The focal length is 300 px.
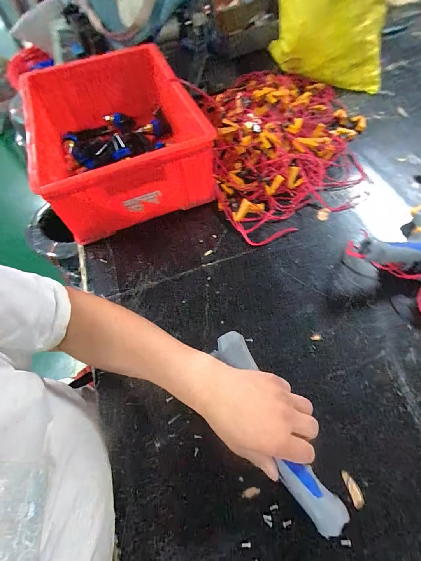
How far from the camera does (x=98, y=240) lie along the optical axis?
1.860ft

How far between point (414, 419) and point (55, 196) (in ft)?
1.988

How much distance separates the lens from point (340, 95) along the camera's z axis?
759 mm

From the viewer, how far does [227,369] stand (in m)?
0.321

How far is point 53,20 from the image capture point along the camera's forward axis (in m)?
1.175

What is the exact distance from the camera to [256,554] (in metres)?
0.321

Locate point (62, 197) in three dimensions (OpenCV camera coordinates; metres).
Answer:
(-0.240, -0.134, 0.478)

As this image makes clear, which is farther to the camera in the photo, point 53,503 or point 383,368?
point 383,368

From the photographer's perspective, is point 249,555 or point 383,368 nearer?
point 249,555

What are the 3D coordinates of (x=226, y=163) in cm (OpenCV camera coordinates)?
(3.3, -24.3, 61.4)

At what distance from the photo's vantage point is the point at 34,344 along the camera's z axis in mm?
329

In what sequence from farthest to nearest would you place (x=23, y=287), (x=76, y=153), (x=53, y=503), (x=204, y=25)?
(x=204, y=25) > (x=76, y=153) > (x=23, y=287) > (x=53, y=503)

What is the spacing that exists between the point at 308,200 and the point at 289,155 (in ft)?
0.319

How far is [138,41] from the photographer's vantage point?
2.192 feet

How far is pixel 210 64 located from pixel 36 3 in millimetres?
962

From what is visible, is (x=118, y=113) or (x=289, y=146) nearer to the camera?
(x=289, y=146)

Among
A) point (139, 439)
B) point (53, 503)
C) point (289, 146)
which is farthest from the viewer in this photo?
point (289, 146)

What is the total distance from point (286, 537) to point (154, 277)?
393 mm

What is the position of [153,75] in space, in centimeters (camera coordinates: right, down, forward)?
(-11.8, -42.9, 61.7)

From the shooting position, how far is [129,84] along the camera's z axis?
64.7 centimetres

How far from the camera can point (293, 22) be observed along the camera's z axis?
0.695 meters

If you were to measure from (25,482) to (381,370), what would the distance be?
0.425m

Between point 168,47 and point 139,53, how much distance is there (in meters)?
0.265
